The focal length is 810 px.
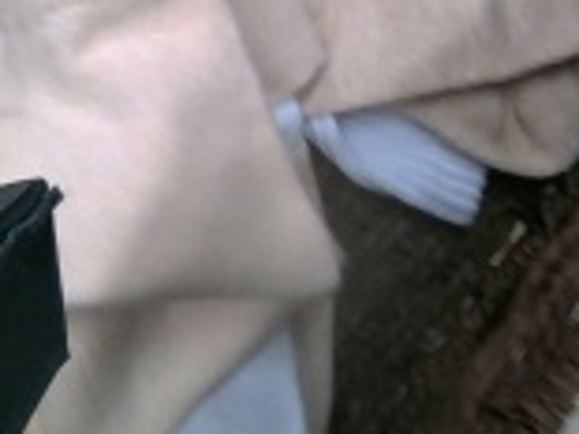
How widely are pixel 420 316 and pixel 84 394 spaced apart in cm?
8.5

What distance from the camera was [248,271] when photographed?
164 mm

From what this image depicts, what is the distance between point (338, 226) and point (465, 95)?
4.6 cm

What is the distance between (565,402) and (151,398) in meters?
0.082

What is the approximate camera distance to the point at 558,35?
19.4 centimetres

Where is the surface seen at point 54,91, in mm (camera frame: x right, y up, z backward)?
(-44, 24, -153)

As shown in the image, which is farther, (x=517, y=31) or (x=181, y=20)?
(x=517, y=31)

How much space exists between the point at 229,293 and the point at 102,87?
0.157ft

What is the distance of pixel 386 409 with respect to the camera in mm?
203

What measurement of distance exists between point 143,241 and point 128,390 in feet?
0.110

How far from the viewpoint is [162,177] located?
15.5 centimetres

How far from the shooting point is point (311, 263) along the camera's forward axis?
0.168m

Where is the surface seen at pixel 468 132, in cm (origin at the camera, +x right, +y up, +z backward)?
(4.5, 2.1, -19.8)

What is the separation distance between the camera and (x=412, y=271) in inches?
8.14

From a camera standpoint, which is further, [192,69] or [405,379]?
[405,379]

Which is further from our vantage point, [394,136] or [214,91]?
[394,136]

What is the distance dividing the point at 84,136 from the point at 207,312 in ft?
0.146

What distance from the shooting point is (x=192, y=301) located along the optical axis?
0.167m

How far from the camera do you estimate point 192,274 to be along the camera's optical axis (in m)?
0.160

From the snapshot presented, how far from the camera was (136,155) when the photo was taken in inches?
6.05

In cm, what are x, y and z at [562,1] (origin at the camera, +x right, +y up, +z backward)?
(6.8, 5.4, -19.6)
